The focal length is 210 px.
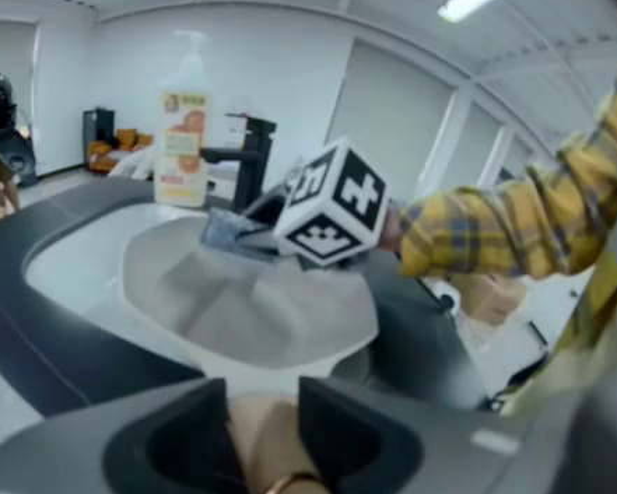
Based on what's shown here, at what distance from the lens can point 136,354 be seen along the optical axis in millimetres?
109

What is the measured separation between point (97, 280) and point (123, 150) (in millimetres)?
3519

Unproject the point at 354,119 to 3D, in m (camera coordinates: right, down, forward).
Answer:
(0.651, -1.661, 2.647)

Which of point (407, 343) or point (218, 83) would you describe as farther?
point (218, 83)

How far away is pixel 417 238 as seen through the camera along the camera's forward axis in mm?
226

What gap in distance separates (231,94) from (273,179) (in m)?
1.29

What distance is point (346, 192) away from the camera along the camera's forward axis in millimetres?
158

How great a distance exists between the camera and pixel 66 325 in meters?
0.09

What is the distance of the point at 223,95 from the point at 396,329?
10.524 ft

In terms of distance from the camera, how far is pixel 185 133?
0.952 ft

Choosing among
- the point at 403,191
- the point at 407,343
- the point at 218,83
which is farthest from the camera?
the point at 403,191

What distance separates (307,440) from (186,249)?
26.7 centimetres

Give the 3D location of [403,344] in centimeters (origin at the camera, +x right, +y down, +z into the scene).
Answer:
(12.5, 11.9, 24.7)

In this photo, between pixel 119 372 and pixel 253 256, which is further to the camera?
pixel 253 256

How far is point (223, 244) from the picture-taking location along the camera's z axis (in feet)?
0.96

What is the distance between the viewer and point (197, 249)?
27.4 centimetres

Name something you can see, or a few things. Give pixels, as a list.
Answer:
- pan bowl (259, 308)

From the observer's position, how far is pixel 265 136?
35.3 cm
